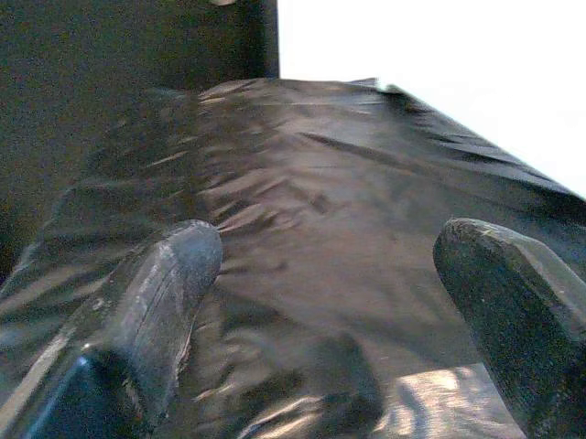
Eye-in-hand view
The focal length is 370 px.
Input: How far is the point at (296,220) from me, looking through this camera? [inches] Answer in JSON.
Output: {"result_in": 8.3}
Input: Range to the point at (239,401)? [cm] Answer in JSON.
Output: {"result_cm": 12.2}
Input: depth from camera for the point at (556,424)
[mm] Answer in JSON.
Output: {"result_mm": 62}
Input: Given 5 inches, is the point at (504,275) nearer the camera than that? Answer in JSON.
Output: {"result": true}
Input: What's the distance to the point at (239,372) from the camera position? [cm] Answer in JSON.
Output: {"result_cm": 13.1}
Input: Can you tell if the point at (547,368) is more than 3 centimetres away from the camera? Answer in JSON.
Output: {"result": true}
